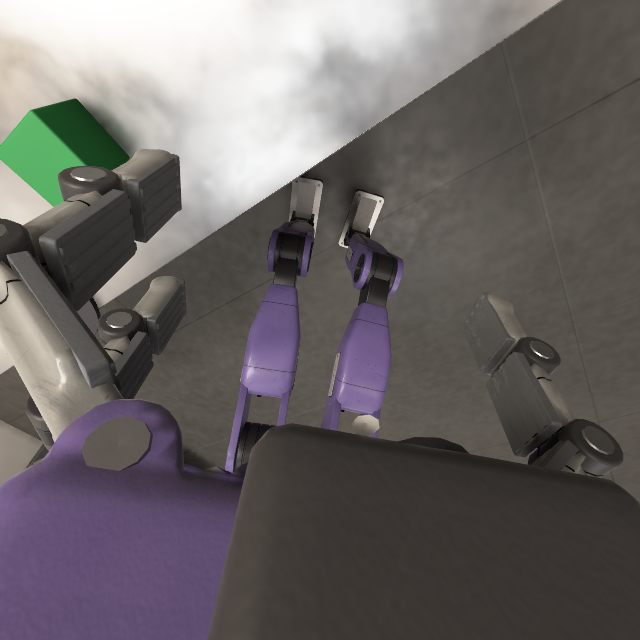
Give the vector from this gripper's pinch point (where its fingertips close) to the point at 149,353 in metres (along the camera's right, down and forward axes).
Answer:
(-0.072, 0.031, -0.017)

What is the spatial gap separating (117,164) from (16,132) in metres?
0.059

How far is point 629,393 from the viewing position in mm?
1683

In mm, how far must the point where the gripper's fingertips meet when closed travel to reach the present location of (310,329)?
1397

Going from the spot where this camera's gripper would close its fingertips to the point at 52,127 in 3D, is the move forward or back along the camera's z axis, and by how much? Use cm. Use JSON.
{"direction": "forward", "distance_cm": 7.7}

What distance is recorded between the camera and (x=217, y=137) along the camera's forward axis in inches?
10.65

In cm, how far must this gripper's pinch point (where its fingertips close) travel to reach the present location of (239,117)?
18.3

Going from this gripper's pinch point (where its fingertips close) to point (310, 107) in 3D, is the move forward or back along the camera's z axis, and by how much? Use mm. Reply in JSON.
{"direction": "forward", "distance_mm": 101}

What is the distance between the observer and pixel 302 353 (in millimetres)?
1649

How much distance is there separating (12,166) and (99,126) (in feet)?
0.216

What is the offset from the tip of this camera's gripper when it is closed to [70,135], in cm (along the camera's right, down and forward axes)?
(-17.7, -10.9, 8.7)

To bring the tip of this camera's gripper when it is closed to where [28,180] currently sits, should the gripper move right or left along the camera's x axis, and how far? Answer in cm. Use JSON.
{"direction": "left", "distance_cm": 21.5}

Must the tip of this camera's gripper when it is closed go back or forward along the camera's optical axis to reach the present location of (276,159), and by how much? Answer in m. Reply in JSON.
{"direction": "forward", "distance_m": 0.125}

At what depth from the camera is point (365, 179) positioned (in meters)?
1.118

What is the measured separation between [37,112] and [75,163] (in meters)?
0.033

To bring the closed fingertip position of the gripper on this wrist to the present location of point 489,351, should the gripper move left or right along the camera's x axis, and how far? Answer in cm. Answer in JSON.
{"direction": "right", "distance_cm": 6.2}

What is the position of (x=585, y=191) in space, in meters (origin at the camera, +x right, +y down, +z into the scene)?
(0.836, -0.404, 1.100)

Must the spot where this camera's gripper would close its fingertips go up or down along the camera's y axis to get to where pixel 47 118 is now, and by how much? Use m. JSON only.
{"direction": "up", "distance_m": 0.114}

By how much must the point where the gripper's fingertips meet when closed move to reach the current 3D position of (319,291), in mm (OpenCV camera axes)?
(-8, -97, 1259)

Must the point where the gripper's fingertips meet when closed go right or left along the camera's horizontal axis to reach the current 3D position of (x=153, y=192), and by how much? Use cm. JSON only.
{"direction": "left", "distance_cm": 5.8}
